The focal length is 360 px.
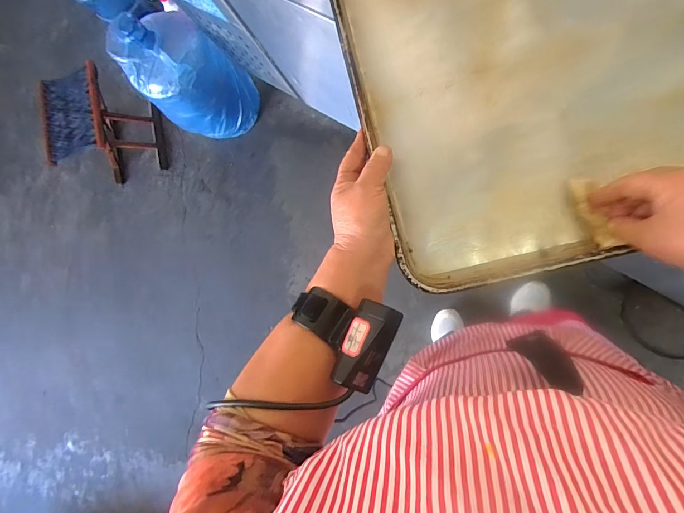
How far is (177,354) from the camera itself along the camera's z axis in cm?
151.5

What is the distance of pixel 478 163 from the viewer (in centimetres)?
36.8

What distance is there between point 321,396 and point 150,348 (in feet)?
5.011

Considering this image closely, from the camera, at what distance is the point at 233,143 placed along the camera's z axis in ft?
4.781

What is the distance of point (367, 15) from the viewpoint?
0.385m

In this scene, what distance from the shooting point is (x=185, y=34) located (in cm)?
109.0

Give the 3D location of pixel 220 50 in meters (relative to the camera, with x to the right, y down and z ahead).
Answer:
(-0.389, -0.658, 1.161)

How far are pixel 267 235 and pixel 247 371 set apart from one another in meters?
1.180

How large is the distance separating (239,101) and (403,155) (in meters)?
1.126

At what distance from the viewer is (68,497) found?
5.149 feet

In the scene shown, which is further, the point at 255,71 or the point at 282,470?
the point at 255,71

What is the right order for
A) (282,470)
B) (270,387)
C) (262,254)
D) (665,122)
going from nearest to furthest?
1. (282,470)
2. (270,387)
3. (665,122)
4. (262,254)

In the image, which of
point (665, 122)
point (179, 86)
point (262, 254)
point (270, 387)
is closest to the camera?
point (270, 387)

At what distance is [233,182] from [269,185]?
0.148 meters

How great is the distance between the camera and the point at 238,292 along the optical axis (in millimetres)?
1467

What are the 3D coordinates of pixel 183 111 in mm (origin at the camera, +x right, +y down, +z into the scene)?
(-539, -490, 1231)

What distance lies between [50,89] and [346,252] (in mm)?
1554

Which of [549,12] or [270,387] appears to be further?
[549,12]

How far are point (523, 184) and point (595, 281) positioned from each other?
98.9cm

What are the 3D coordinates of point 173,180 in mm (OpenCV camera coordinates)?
(-701, -315, 1506)

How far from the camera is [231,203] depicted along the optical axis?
143.9cm

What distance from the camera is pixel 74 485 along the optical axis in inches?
60.71

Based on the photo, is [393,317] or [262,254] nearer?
[393,317]
